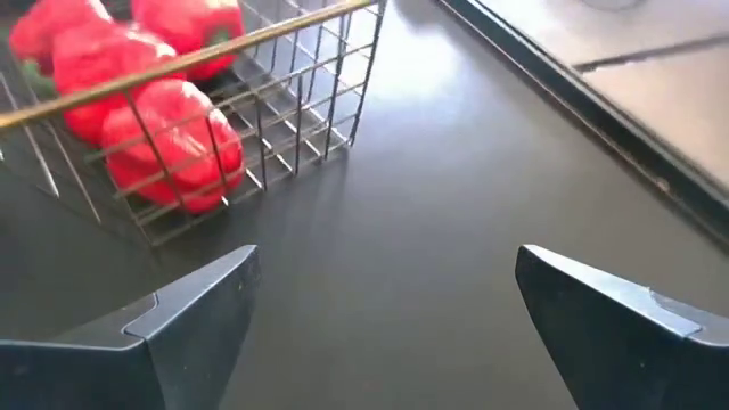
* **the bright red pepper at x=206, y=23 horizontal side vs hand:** left
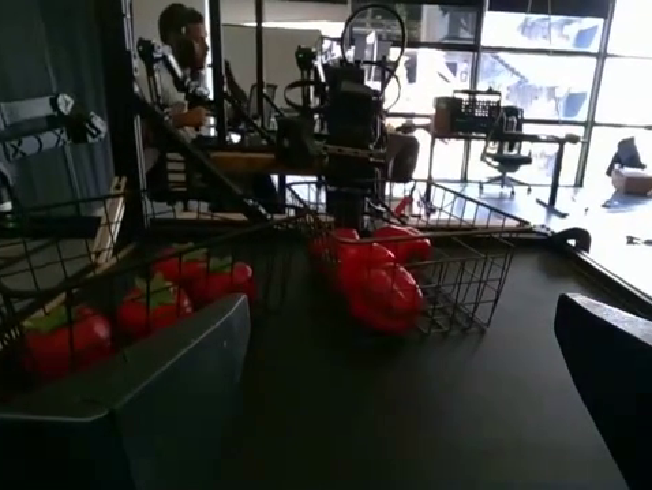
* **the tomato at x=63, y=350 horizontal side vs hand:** left
